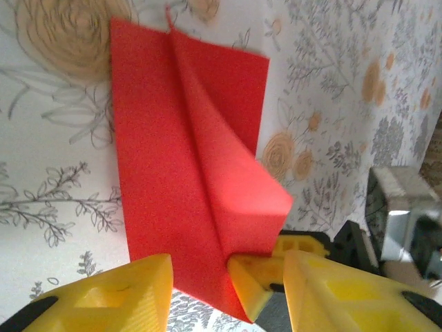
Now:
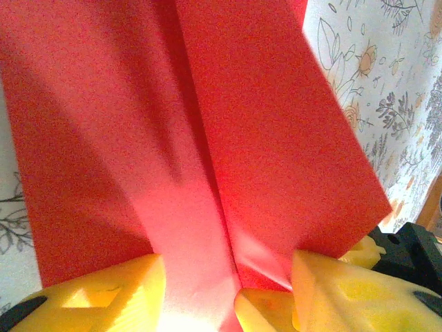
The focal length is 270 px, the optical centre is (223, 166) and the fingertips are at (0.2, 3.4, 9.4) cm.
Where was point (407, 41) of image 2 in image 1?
[345, 106]
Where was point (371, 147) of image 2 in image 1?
[326, 181]
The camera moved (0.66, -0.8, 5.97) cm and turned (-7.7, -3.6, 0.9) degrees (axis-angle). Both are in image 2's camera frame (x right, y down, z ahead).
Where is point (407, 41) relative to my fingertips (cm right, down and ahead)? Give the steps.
Match in image 1: (345, 106)
Lens distortion: small
Corrected for the turn = (345, 106) rotated by (7.7, 3.6, -0.9) degrees = (370, 62)
Shift in x = 370 - 407 = -37 px
Pixels from centre = 370 - 223 = 147 px
Depth = (focal length * move right - pixels from centre * move ahead) / shift = (270 * 0.66 - 147 * 5.97) / (-37) = (178.2 - 877.59) / (-37) = -699.39 / (-37) = 18.9 cm
Right of the camera ~ 13.1 cm
Down from the camera ~ -8.9 cm
From the fingertips = (right, down, depth) - fingertips = (13.1, -8.9, 18.9) - (0.2, 3.4, 9.4) = (12.9, -12.3, 9.5) cm
Would closing now pinch that exact spot? no
